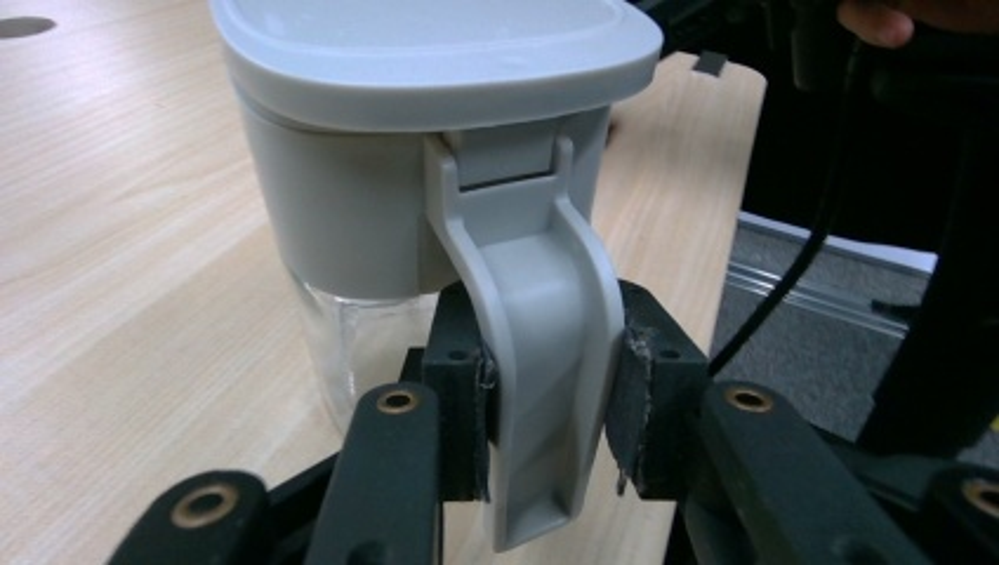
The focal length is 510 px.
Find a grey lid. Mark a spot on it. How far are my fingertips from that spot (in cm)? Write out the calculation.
Where the fingertips would meet: at (543, 316), depth ≈ 11.4 cm
Grey lid: at (361, 64), depth ≈ 6.3 cm
Ahead = object depth - fingertip depth = 6.3 - 11.4 = -5.1 cm
Right of the fingertips ≈ -2.7 cm
Down from the fingertips ≈ -3.4 cm
Distance = √(ahead² + right² + down²) = √((-5.1)² + (-2.7)² + (-3.4)²) = 6.7 cm
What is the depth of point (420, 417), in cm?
6.6
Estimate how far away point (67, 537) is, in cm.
12.8
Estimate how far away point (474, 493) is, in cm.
7.9
